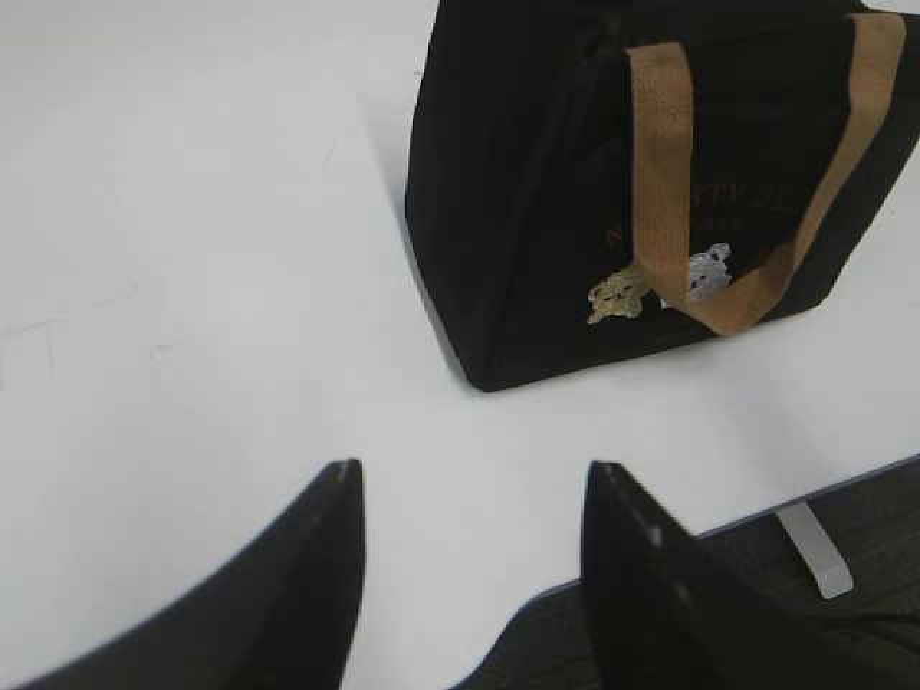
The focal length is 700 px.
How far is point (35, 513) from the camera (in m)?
0.354
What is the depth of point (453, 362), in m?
0.417
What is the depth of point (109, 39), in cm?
58.9
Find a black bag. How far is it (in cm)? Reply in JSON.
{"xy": [546, 216], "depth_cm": 32.0}
